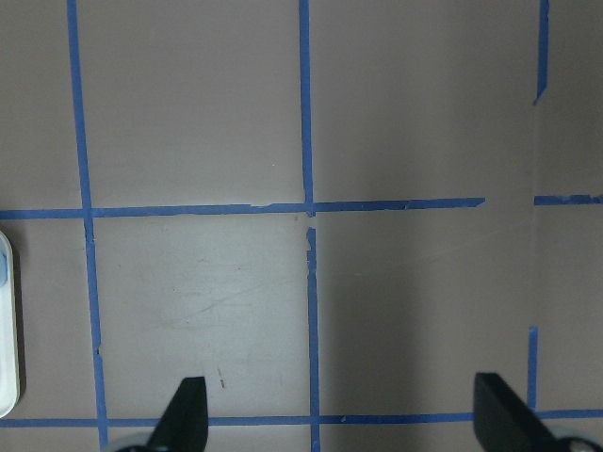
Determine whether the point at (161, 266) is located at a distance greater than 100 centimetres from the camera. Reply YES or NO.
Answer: NO
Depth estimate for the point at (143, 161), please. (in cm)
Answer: 46.7
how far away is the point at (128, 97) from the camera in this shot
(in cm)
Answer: 46.0
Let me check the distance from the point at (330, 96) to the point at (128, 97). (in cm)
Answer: 21.2
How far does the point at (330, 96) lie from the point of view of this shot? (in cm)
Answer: 45.6
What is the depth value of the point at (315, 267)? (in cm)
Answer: 47.5
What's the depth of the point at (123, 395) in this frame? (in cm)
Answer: 49.3
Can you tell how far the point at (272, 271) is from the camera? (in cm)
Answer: 47.6
